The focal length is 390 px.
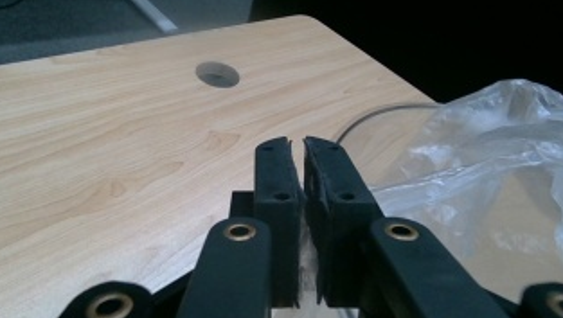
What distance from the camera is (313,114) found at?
432mm

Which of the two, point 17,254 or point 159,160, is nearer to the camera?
point 17,254

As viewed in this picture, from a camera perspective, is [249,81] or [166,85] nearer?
[166,85]

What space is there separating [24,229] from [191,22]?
1.751 m

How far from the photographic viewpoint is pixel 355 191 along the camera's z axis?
8.3cm

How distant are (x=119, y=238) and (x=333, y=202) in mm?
221

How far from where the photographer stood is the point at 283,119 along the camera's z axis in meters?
0.408

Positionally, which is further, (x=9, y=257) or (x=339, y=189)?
(x=9, y=257)

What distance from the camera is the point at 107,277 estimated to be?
0.238 m

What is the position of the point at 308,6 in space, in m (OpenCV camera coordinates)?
(0.085, -0.487, 1.233)

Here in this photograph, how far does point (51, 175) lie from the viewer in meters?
0.275

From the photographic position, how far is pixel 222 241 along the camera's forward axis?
0.223 feet

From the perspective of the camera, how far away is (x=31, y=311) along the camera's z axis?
211 mm

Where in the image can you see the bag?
(526,157)

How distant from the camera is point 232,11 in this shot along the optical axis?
2035 mm

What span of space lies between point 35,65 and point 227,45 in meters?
0.217

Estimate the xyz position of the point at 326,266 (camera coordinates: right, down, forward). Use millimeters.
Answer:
(9, 22, 82)
